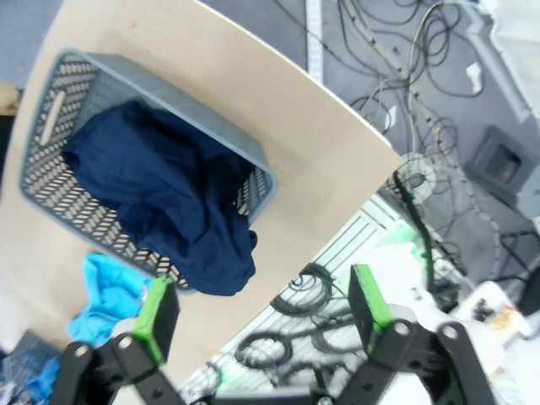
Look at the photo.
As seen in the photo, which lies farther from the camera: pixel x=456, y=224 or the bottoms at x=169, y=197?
Pixel x=456, y=224.
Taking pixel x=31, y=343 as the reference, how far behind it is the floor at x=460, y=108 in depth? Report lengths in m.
0.638 m.
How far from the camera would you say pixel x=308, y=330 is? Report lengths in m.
0.834 m.
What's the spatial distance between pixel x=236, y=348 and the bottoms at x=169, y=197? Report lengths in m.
0.649 m.
